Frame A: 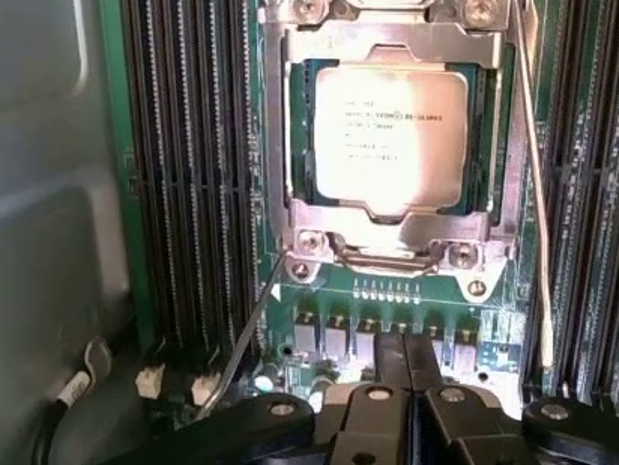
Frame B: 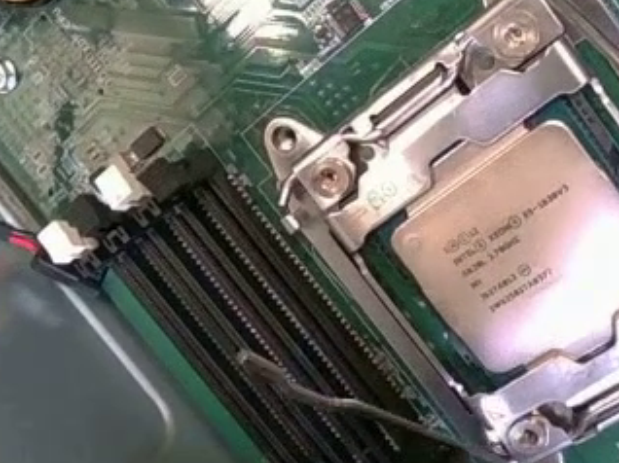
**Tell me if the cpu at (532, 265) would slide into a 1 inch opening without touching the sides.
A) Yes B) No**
B

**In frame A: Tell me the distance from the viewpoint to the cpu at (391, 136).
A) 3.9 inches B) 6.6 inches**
B

